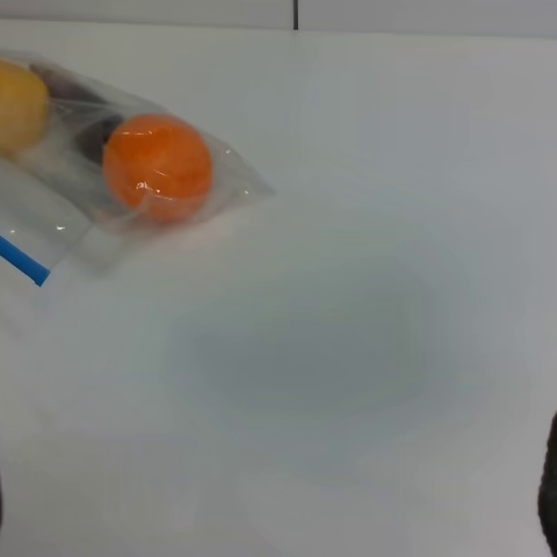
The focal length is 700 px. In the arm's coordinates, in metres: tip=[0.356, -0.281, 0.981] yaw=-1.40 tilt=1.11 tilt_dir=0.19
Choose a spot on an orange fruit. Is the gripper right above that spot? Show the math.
Orange fruit: at (156, 165)
Going straight down, the gripper lands: below the picture
Error right in the picture ≈ -0.071 m
Error up in the picture ≈ 0.322 m
Picture right, in the arm's axes = (cos(yaw), sin(yaw)) = (cos(-1.40), sin(-1.40)) = (0.170, -0.985)
Picture up, in the arm's axes = (-sin(yaw), cos(yaw)) = (0.985, 0.170)
Move = error right × picture right + error up × picture up = -0.071 × (0.170, -0.985) + 0.322 × (0.985, 0.170) = (0.305, 0.125) m
New position = tip + move = (0.356, -0.281) + (0.305, 0.125) = (0.661, -0.156) m
Distance to move = √(0.305² + 0.125²) = 0.330 m
Lined up (within 0.02 m)? 0.330 ≥ 0.02, so no
